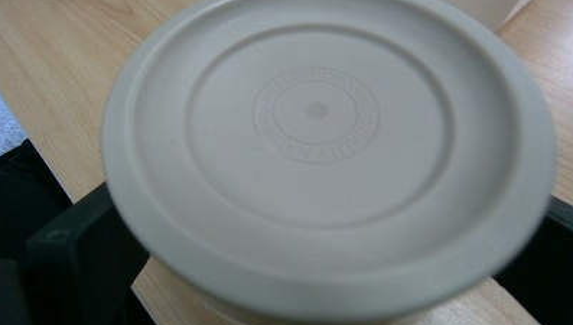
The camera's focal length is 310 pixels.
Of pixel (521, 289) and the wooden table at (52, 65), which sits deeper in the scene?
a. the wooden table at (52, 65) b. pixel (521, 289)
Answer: a
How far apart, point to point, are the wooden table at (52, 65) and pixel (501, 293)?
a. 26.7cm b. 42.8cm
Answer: a
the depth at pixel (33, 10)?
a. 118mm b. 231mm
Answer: b
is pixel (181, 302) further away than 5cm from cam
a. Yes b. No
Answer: a
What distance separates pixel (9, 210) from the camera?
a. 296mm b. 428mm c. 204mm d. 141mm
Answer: c
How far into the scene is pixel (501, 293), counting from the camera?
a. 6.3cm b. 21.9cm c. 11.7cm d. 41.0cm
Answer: c
